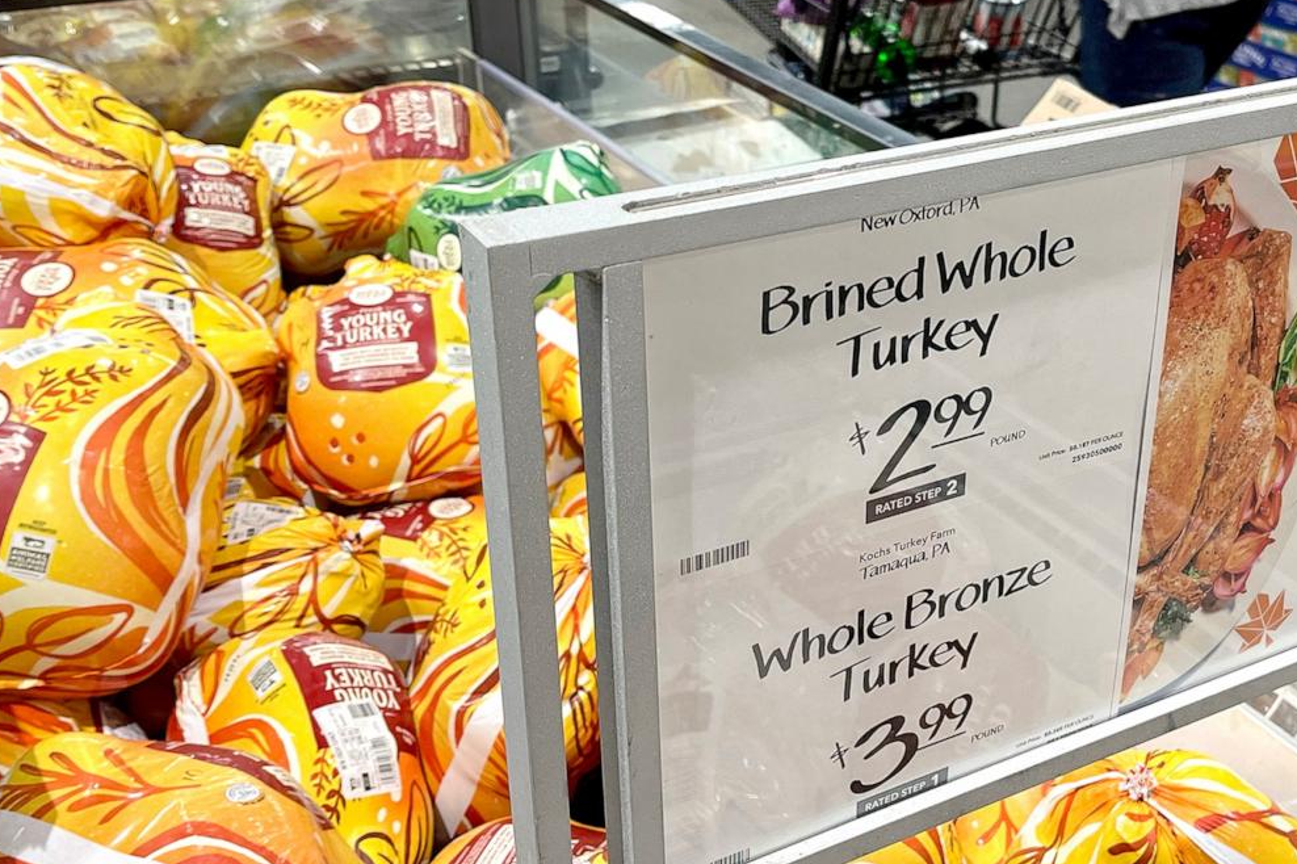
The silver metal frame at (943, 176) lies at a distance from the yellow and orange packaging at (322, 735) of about 0.77m.
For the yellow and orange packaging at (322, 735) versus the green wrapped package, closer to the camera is the yellow and orange packaging.
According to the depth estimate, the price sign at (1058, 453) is 0.98m from the camera.
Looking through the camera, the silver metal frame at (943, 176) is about 0.88m away.
